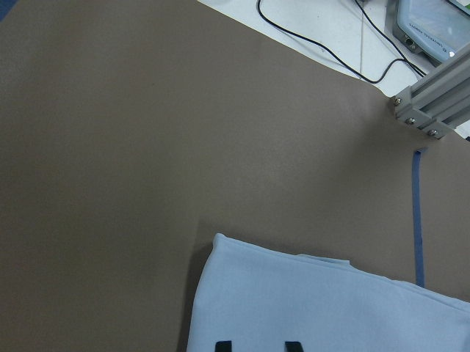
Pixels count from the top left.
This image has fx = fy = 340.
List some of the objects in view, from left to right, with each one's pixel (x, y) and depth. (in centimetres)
1. light blue cloth: [256, 298]; 24.1 cm
2. blue tape strip: [419, 268]; 31.2 cm

